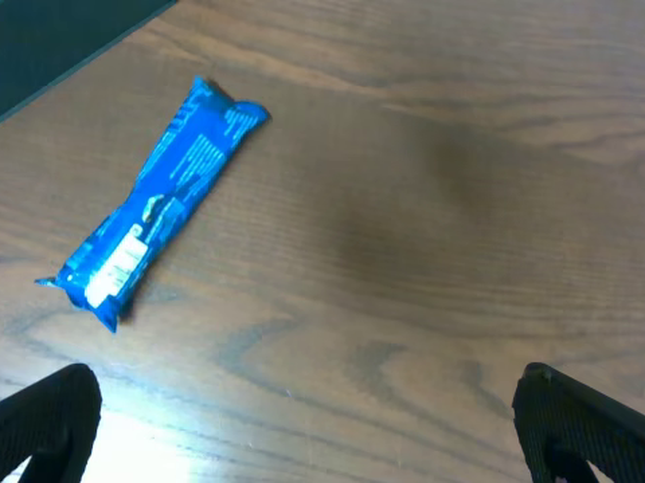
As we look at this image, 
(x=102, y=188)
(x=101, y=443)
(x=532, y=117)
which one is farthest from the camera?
(x=532, y=117)

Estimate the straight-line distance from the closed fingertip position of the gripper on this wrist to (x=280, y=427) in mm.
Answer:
214

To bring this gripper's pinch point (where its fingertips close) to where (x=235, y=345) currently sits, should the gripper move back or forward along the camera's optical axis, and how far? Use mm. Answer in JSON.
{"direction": "forward", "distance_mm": 200}

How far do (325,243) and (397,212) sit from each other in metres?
0.060

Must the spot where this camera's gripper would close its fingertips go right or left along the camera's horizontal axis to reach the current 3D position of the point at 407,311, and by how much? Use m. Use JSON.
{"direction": "right", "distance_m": 0.066}

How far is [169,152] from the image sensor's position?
275mm

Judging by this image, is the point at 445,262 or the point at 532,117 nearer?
the point at 445,262

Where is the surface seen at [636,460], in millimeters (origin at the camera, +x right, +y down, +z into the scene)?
(44, 31, 63)

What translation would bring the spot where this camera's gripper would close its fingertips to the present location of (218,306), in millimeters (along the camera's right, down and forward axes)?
(-67, 11, 204)

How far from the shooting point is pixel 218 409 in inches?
11.21

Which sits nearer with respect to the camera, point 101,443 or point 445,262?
point 101,443

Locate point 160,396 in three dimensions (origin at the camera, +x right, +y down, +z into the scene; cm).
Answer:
(-10.7, 10.2, 28.1)

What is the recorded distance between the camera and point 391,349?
31.0 centimetres

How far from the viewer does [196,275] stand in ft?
0.987

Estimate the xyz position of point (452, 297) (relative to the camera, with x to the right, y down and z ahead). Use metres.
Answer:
(0.095, 0.041, 0.324)

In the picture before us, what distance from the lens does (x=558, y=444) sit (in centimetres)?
8.0

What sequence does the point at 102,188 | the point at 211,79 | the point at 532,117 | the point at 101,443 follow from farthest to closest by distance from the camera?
the point at 532,117
the point at 211,79
the point at 102,188
the point at 101,443

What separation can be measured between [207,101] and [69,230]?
13.2 centimetres

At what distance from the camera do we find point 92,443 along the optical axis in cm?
9.3

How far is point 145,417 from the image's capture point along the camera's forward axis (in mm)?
277

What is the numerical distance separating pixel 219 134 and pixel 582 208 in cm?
28.8

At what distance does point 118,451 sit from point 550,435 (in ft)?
0.897

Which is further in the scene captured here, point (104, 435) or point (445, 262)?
point (445, 262)

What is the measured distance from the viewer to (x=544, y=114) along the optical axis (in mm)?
371

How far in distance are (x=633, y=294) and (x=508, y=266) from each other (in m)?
0.103

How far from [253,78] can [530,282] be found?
0.265 meters

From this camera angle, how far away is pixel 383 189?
0.335m
